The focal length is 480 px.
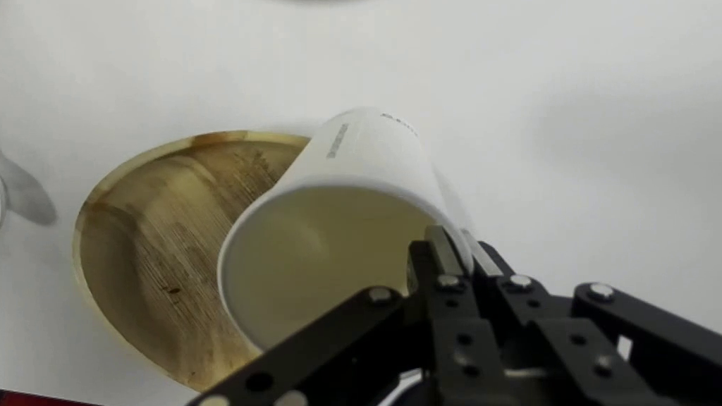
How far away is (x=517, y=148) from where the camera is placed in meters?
0.314

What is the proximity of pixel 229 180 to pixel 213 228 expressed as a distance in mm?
44

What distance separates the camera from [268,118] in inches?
12.00

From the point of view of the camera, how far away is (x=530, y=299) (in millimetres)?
119

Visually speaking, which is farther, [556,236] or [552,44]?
[556,236]

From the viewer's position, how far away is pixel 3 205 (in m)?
0.327

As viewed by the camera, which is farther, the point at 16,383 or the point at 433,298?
the point at 16,383

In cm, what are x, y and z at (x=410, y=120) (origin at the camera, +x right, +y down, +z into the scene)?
(3.1, -5.2, 30.4)

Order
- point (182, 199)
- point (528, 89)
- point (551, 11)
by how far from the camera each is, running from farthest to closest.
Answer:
point (182, 199)
point (528, 89)
point (551, 11)

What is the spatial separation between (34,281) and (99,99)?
176 mm

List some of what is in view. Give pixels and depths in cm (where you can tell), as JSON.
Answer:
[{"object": "dish", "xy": [152, 258], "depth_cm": 36.3}, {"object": "cup", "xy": [328, 230]}]

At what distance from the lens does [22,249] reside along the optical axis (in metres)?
0.361

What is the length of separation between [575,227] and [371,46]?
193 millimetres

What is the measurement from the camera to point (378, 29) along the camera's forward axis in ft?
0.906

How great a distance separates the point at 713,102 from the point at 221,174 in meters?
0.312

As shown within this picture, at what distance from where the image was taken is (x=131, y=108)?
302 millimetres

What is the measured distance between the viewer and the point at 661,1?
26.7cm

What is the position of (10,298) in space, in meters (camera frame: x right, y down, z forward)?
(-0.282, 0.077, 0.387)
